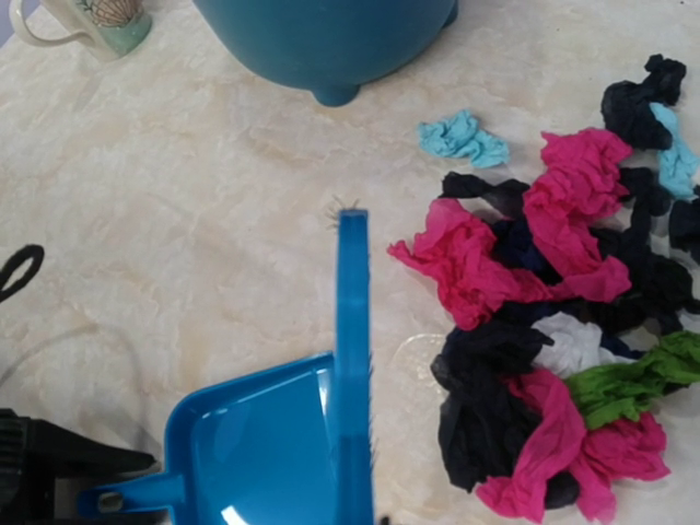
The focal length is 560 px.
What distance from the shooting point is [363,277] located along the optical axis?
0.418 ft

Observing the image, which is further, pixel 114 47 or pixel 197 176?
pixel 114 47

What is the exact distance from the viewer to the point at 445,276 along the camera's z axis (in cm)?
32.6

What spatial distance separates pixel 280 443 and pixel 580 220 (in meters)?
0.22

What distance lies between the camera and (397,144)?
401 mm

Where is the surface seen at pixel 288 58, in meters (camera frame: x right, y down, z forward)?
(-0.040, -0.144, 0.378)

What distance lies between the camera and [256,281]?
1.261ft

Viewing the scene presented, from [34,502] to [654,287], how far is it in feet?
1.26

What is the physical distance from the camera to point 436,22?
39.3cm

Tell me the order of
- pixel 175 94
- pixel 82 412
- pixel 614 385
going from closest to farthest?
pixel 614 385, pixel 82 412, pixel 175 94

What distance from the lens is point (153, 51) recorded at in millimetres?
533

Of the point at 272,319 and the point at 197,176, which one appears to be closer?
the point at 272,319

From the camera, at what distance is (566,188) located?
0.30 m

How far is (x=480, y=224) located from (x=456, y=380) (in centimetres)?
9.4

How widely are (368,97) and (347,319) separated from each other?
33.7 cm

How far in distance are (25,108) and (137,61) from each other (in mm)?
150

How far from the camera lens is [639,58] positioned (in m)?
0.38

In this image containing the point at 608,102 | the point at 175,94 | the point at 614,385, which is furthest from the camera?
the point at 175,94

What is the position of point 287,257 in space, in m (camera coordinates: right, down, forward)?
(-0.040, -0.004, 0.386)

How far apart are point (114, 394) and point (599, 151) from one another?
369 mm

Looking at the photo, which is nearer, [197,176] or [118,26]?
[197,176]

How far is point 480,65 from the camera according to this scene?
413 mm

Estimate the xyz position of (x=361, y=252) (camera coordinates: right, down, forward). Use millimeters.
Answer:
(4, -3, 132)
